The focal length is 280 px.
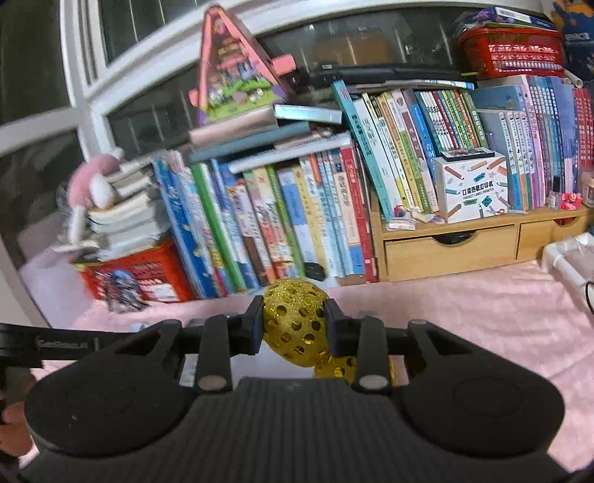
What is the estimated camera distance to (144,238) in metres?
0.46

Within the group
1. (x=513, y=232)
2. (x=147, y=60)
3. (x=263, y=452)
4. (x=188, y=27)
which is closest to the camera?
(x=263, y=452)

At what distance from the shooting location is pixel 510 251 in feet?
1.17

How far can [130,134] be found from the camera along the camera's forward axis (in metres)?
0.73

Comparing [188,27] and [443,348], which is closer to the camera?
[443,348]

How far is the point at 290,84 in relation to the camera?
1.414ft

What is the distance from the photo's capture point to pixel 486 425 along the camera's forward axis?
0.03 meters

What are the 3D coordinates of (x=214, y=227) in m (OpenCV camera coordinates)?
(-0.147, -0.016, 0.489)

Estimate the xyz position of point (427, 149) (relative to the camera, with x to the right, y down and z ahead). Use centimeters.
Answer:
(21.6, -14.1, 39.8)

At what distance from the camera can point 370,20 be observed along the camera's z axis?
45.7 centimetres

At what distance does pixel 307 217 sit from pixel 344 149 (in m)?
0.14

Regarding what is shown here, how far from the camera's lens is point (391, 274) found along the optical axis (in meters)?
0.42

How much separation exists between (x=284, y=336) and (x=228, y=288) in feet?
1.42

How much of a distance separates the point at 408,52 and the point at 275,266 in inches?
22.57

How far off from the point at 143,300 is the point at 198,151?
354 mm

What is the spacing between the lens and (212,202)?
0.47 meters

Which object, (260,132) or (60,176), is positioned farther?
(60,176)

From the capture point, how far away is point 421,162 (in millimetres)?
408

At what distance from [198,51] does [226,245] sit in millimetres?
456

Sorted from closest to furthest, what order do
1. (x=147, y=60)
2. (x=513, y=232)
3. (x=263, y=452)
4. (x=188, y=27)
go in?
(x=263, y=452) < (x=513, y=232) < (x=188, y=27) < (x=147, y=60)

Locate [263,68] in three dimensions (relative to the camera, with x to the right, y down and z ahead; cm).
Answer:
(-5.4, -29.3, 41.5)

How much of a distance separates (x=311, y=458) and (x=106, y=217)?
1.906 ft

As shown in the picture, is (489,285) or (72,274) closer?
(489,285)
